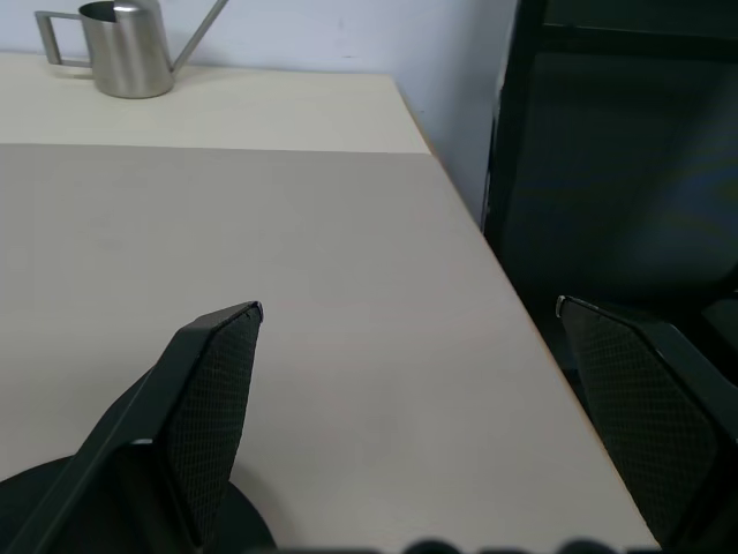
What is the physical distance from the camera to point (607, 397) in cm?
8.5

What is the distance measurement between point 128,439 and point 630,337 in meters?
0.08

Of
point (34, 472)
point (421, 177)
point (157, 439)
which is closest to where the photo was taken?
point (157, 439)

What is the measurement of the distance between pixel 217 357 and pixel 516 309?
28.4 cm

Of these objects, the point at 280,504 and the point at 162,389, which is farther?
the point at 280,504

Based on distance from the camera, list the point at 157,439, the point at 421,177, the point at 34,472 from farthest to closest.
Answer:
the point at 421,177 → the point at 34,472 → the point at 157,439

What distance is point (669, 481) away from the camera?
0.07 metres

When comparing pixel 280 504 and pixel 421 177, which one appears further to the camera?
pixel 421 177

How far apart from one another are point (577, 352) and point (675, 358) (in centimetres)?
2.9

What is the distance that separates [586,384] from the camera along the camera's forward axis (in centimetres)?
9.4

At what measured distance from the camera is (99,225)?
13.94 inches

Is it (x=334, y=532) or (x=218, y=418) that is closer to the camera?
(x=218, y=418)

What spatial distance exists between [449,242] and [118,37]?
44.3 cm

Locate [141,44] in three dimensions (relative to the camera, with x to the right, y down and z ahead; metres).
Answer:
(-0.259, -0.272, 0.523)

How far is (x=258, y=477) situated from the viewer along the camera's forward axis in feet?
0.70

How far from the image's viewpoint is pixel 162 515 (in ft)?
0.21

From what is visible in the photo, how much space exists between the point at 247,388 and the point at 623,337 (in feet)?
0.24

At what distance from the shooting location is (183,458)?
0.06 meters

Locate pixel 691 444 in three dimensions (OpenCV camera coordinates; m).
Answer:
(0.046, 0.023, 0.064)

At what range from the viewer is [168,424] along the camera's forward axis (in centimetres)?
6.1

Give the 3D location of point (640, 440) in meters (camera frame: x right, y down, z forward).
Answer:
(0.046, 0.027, 0.075)

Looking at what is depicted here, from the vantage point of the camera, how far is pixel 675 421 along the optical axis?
0.07 meters
